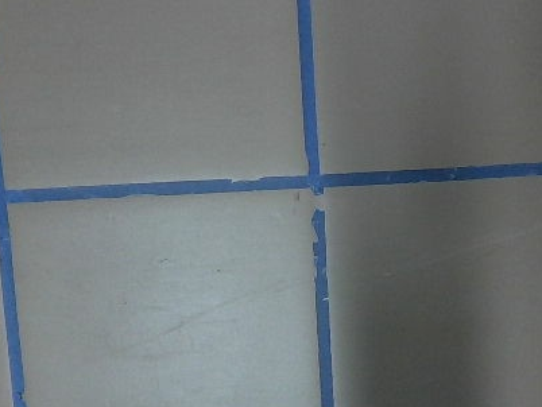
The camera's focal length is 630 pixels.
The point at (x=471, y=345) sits 469 mm from the camera.
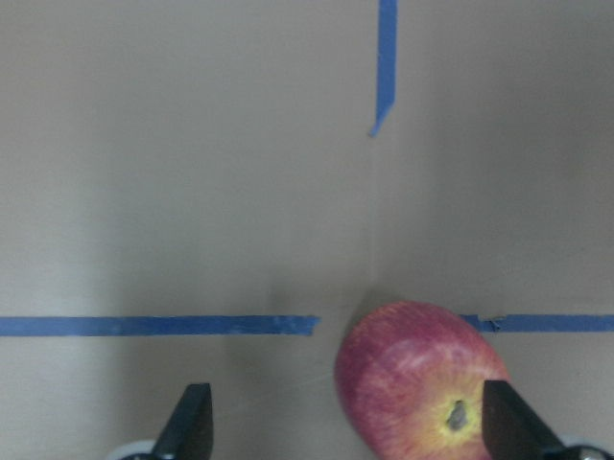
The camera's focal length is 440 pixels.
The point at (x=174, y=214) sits 227 mm from the camera.
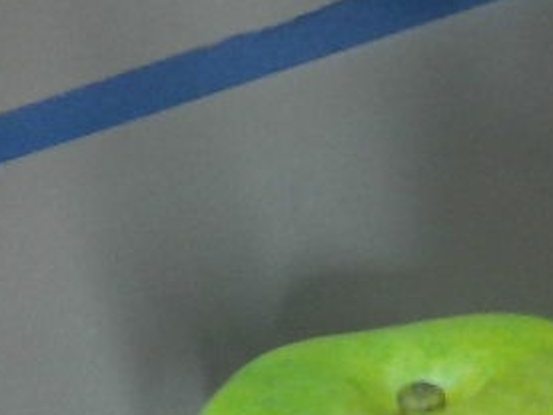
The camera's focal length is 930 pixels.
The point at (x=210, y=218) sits 190 mm from the camera.
